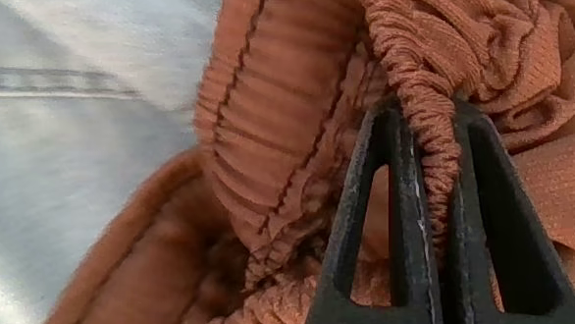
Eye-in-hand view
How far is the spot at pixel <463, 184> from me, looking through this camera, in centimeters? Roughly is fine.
The spot at pixel <463, 184> sits about 10 cm away.
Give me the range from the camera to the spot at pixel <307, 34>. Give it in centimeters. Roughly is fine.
It's roughly 14 cm from the lens.
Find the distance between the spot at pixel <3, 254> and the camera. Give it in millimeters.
The camera is 230 mm from the spot at pixel <3, 254>.
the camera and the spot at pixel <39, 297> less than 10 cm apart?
no
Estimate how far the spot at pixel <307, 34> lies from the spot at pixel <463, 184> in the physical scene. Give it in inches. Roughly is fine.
About 2 in apart.
